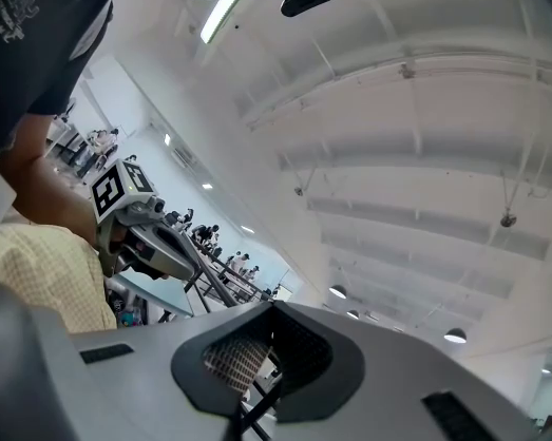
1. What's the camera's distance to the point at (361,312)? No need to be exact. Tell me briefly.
18 feet or so.
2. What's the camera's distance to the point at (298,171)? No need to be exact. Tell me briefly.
12 feet or so.
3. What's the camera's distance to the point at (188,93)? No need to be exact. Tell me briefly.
8 feet or so.
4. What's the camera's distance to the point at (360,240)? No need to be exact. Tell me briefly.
14 feet or so.
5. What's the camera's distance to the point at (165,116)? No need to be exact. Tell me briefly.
8 feet or so.
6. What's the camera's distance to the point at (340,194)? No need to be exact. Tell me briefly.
12 feet or so.
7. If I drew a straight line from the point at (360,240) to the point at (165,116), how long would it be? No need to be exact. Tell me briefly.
Straight line: 18 feet.
